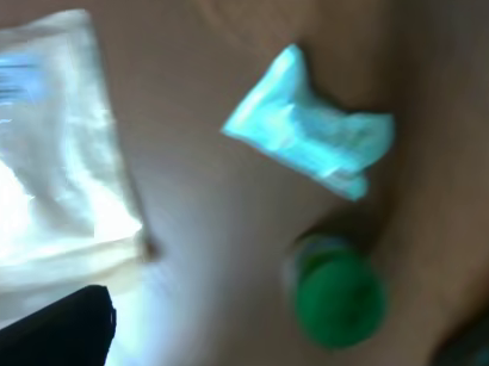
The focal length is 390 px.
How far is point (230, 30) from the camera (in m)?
0.333
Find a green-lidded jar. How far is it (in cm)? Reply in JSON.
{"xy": [338, 291], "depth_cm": 27.9}
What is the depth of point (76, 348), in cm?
8.3
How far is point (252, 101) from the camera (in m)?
0.335
